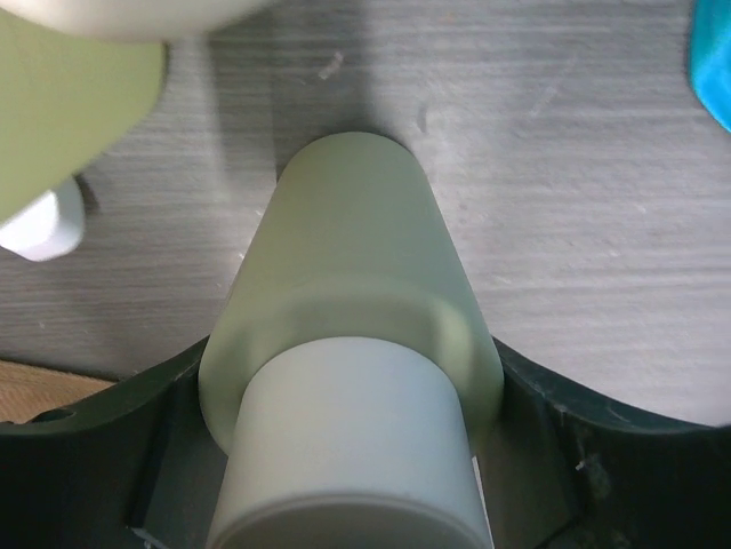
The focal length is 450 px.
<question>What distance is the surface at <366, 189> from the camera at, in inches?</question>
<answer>about 5.1 inches</answer>
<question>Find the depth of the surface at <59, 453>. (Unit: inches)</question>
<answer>about 2.3 inches</answer>
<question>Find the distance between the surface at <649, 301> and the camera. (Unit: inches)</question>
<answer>about 10.0 inches</answer>
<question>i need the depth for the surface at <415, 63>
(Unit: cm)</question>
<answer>about 17.7 centimetres</answer>
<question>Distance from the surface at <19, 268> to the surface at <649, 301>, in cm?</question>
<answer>about 33.3 centimetres</answer>
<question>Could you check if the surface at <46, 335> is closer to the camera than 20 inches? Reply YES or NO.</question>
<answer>YES</answer>
